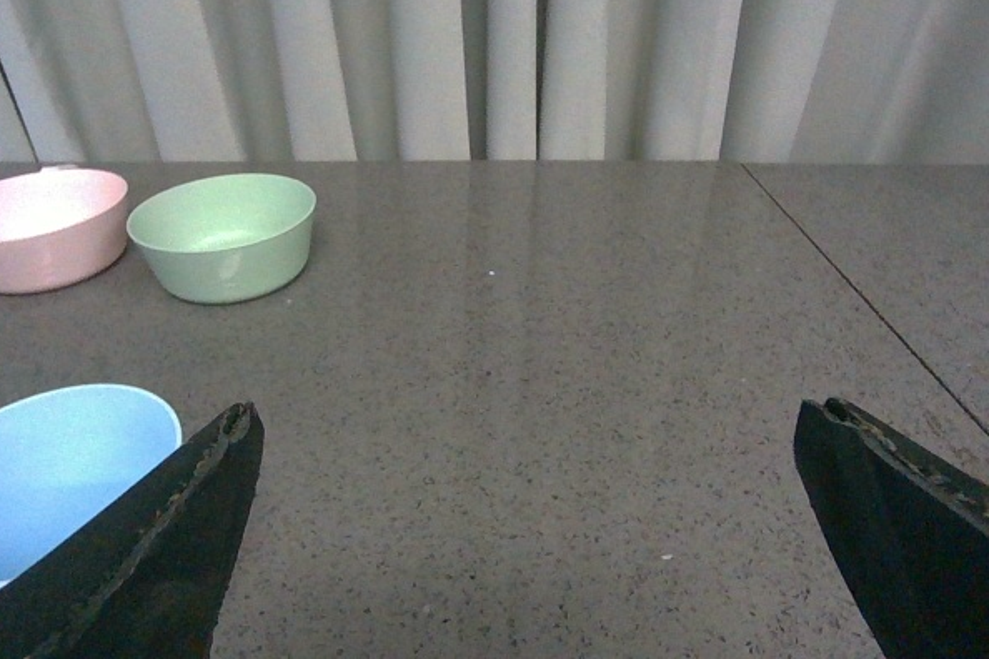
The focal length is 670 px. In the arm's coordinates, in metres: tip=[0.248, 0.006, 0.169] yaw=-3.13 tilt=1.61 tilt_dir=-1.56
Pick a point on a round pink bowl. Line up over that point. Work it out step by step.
Round pink bowl: pixel (74, 238)
Where the gripper would land: below the picture
Gap right in the picture ≈ -0.255 m
Gap up in the picture ≈ 0.295 m
Picture right, in the arm's axes = (cos(yaw), sin(yaw)) = (cos(-3.13), sin(-3.13)) = (-1.000, -0.012)
Picture up, in the arm's axes = (-sin(yaw), cos(yaw)) = (0.012, -1.000)
Move = gap right × picture right + gap up × picture up = -0.255 × (-1.000, -0.012) + 0.295 × (0.012, -1.000) = (0.259, -0.292) m
Goal = tip + move = (0.248, 0.006) + (0.259, -0.292) = (0.507, -0.286) m
Distance to move = √(0.259² + (-0.292)²) = 0.390 m
Lined up before moving (within 0.02 m)? 0.390 ≥ 0.02, so no
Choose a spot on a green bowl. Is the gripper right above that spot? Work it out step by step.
Green bowl: pixel (207, 225)
Where the gripper would land: below the picture
Gap right in the picture ≈ -0.194 m
Gap up in the picture ≈ 0.356 m
Picture right, in the arm's axes = (cos(yaw), sin(yaw)) = (cos(-3.13), sin(-3.13)) = (-1.000, -0.012)
Picture up, in the arm's axes = (-sin(yaw), cos(yaw)) = (0.012, -1.000)
Move = gap right × picture right + gap up × picture up = -0.194 × (-1.000, -0.012) + 0.356 × (0.012, -1.000) = (0.198, -0.354) m
Goal = tip + move = (0.248, 0.006) + (0.198, -0.354) = (0.446, -0.348) m
Distance to move = √(0.198² + (-0.354)²) = 0.406 m
Lined up (within 0.02 m)? 0.406 ≥ 0.02, so no
